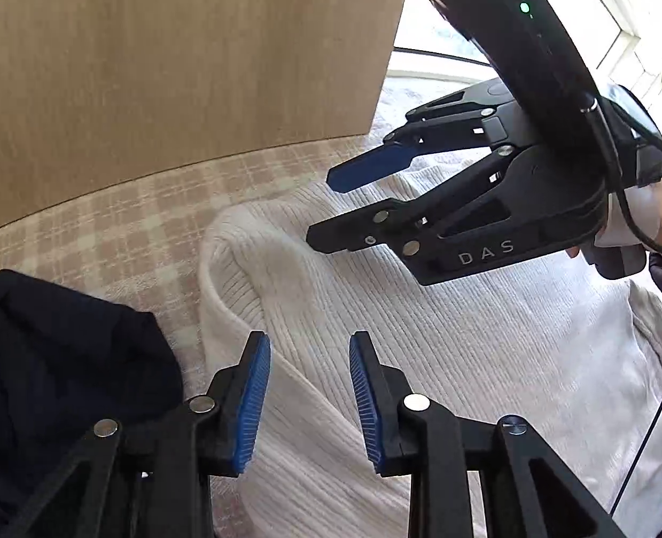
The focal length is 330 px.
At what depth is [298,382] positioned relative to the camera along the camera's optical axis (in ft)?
0.569

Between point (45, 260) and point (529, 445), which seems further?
point (45, 260)

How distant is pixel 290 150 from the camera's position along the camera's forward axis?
0.283 metres

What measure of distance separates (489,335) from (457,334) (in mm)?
30

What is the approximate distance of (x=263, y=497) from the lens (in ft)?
0.453

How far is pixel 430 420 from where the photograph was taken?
0.078m

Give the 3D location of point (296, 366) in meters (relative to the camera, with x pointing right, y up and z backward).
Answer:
(-0.019, -0.055, -0.180)

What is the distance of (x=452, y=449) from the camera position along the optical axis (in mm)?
68

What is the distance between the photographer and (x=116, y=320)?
16.1 centimetres

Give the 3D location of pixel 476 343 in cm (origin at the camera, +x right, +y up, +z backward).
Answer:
(10.5, -5.4, -21.6)

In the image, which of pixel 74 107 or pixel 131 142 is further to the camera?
pixel 131 142

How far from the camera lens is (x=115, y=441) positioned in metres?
0.065

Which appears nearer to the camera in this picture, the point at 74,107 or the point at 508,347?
the point at 74,107

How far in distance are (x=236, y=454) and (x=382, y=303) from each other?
6.16 inches

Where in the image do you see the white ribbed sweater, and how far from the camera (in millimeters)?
[450,373], 202 millimeters

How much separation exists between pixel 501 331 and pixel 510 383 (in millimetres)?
41

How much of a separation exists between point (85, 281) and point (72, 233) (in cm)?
4.7

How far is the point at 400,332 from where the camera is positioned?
0.209 meters
